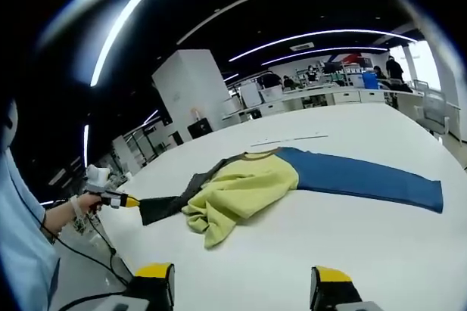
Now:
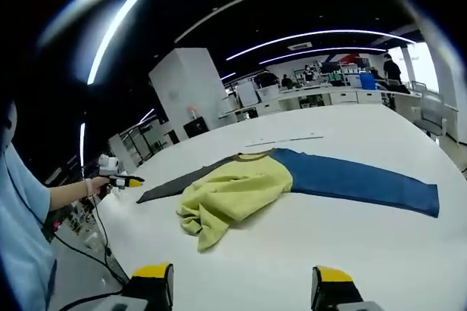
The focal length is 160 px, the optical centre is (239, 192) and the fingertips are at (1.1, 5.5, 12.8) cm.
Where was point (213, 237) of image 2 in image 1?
[220, 234]
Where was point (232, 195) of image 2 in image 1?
[239, 193]
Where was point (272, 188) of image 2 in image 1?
[278, 185]
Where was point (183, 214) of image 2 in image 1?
[189, 212]
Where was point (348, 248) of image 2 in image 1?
[353, 244]
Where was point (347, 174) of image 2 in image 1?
[351, 171]
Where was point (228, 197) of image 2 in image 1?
[235, 194]
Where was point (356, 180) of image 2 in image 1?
[361, 177]
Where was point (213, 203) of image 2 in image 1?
[219, 201]
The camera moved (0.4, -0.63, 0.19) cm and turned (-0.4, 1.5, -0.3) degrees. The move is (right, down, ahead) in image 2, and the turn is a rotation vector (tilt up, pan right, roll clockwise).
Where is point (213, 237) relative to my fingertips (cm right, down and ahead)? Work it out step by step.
Match in image 1: (220, 234)
Lens distortion: small
Corrected for the turn = (220, 234) rotated by (0.4, -1.5, 0.3) degrees = (216, 233)
Parallax in y = 233 − 237 = -4 px, too small to triangulate
Depth by eye ≈ 24.8 cm
Right of the camera ≈ -4.3 cm
Down from the camera ≈ 7.2 cm
From the fingertips = (right, down, depth) − fingertips = (-4.3, 7.2, 24.8) − (1.1, 5.5, 12.8) = (-5.4, 1.7, 12.0) cm
Between the fingers? no
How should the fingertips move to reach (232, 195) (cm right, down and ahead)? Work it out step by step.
Match in image 1: (239, 193)
Lens distortion: small
Corrected for the turn = (239, 193) rotated by (0.4, -1.5, 0.3) degrees = (235, 192)
Parallax in x = 235 − 232 = 3 px, too small to triangulate
Depth by eye ≈ 28.3 cm
Right of the camera = (x − centre x) × depth ÷ focal length = (232 − 239) × 28.3 ÷ 160 = -1.2 cm
Down from the camera = (y − centre y) × depth ÷ focal length = (195 − 192) × 28.3 ÷ 160 = 0.5 cm
From the fingertips = (right, down, depth) − fingertips = (-1.2, 0.5, 28.3) − (1.1, 5.5, 12.8) = (-2.3, -5.0, 15.5) cm
Between the fingers? no
